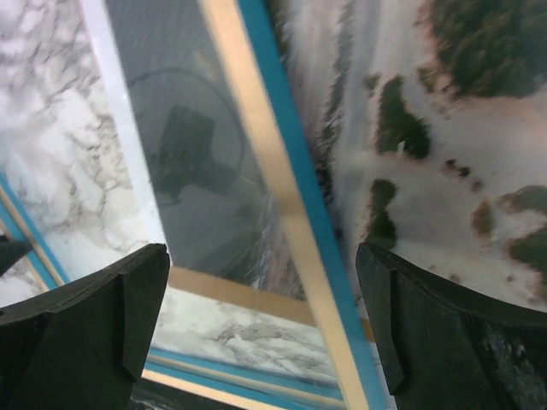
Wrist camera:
Operator: How far does the arm still need to advance before the fingertips are even with the blue strip @ [253, 12]? (Unit: inches)
Robot: 2.6 inches
